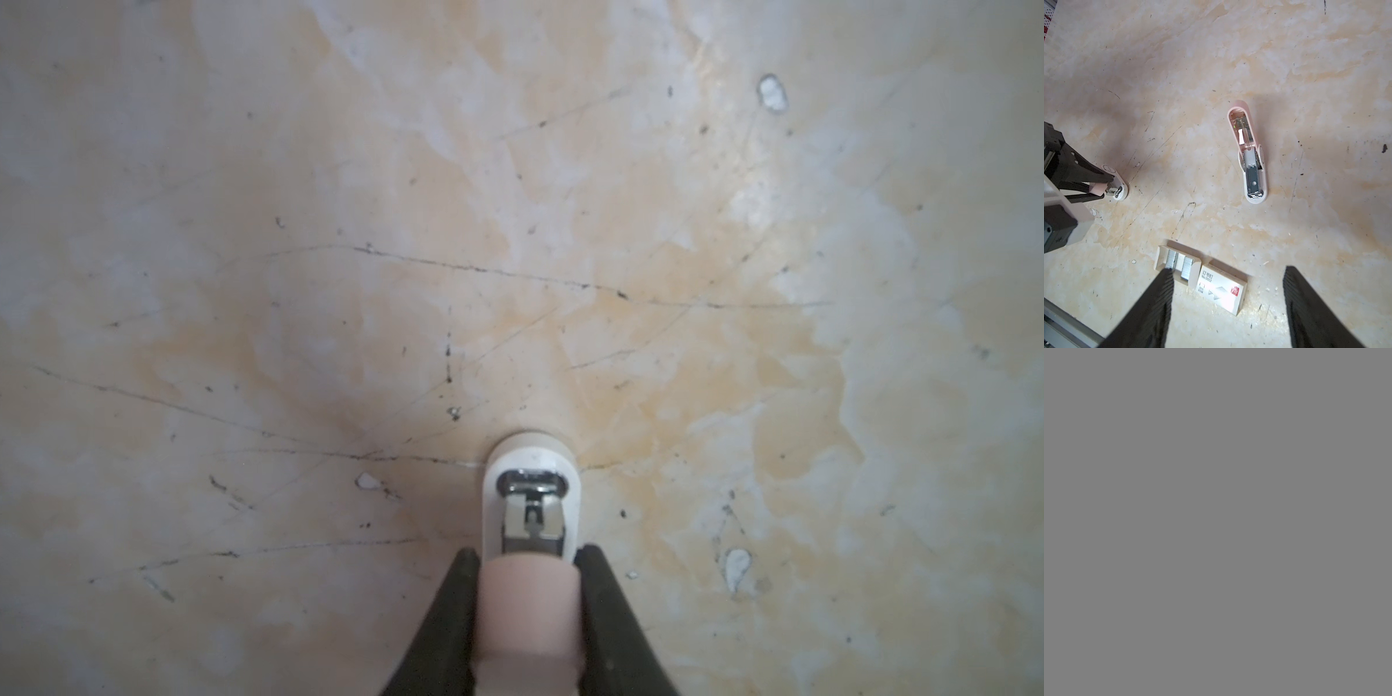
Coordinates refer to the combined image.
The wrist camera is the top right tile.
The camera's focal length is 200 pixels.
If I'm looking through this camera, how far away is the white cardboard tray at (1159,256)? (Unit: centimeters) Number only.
26.4

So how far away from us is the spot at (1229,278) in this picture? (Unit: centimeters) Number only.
22.1

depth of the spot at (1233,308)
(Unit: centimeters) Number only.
21.2

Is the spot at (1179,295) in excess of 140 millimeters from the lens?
Yep.

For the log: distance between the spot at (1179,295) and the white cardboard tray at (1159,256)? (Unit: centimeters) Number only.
5.4

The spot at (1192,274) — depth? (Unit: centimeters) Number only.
23.9

